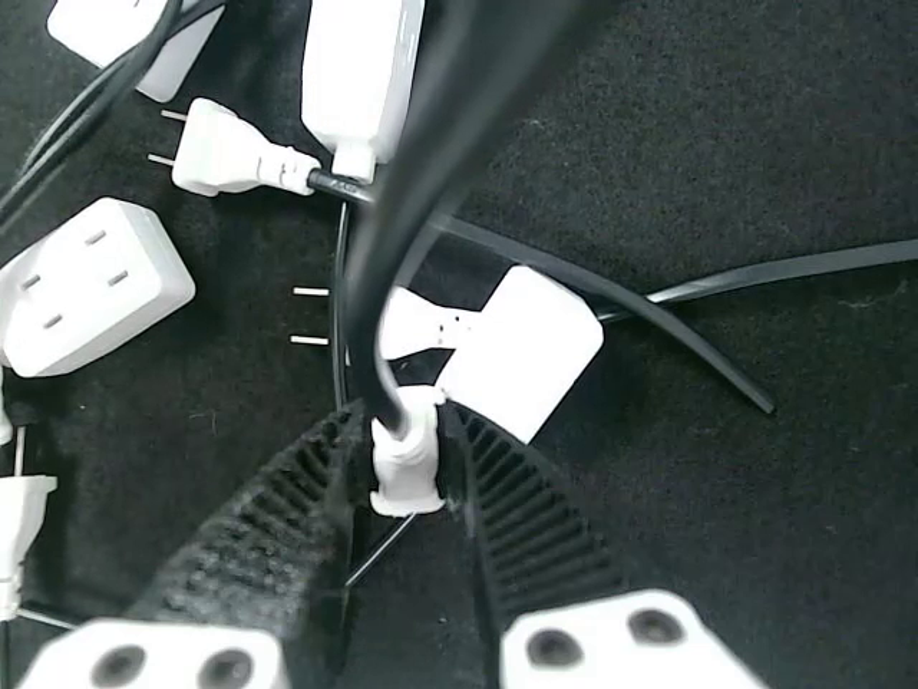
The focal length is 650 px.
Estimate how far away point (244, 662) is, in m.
0.073
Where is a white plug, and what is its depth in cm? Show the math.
Location: (406, 480)
Endpoints: (373, 452), (438, 452)
Size in the image = 438 - 373 = 65 px
Physical size ~ 1.2 cm
Depth = focal length * physical size / size in the image = 650 * 1.2 / 65 = 12.0 cm
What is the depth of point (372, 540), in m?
0.172
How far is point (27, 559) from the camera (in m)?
0.189
